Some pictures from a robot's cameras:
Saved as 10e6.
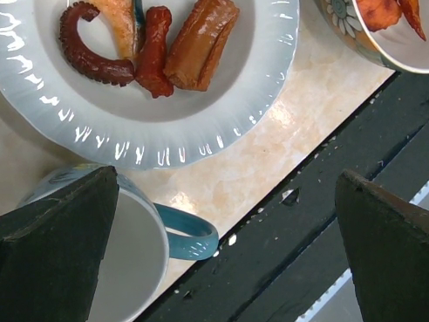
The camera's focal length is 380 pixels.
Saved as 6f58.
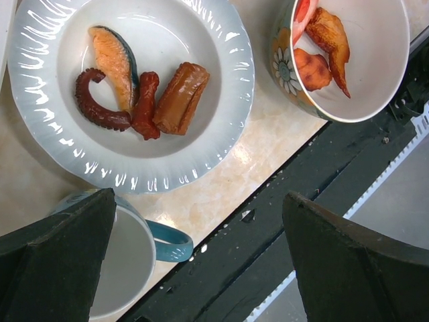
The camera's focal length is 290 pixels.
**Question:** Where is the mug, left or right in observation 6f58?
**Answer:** Left.

